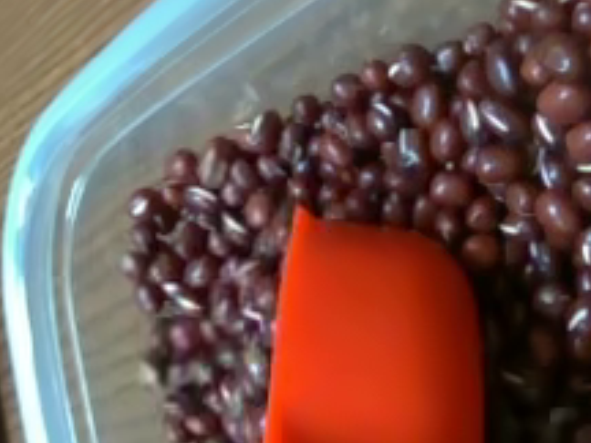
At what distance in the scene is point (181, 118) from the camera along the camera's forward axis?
0.530 feet

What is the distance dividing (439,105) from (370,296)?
0.037 m

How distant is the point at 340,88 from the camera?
0.154 meters

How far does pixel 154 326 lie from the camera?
0.183 m

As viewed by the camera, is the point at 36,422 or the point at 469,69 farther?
the point at 36,422

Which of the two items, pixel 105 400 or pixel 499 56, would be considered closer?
pixel 499 56

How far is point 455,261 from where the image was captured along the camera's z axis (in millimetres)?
142

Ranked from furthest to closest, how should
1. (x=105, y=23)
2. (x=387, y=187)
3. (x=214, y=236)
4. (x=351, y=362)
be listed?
1. (x=105, y=23)
2. (x=214, y=236)
3. (x=387, y=187)
4. (x=351, y=362)

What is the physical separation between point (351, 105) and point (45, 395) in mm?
82

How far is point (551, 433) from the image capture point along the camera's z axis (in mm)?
141

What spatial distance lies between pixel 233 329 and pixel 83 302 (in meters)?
0.033

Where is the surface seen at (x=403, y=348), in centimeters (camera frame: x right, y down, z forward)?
(1.5, 1.8, 12.4)

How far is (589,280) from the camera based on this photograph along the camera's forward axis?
0.135m

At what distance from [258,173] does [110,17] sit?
0.139 metres

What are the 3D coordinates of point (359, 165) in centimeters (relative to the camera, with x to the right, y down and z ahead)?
(1.1, -1.0, 15.6)

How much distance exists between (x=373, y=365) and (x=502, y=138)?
4.2 centimetres

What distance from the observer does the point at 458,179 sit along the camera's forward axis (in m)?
0.144

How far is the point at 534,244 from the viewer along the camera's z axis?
0.139 m

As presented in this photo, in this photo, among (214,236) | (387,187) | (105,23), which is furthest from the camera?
(105,23)

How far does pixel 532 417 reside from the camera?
14.3 cm

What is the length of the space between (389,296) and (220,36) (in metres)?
0.048

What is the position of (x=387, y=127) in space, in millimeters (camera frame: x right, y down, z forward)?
(16, -16, 152)

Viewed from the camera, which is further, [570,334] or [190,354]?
[190,354]
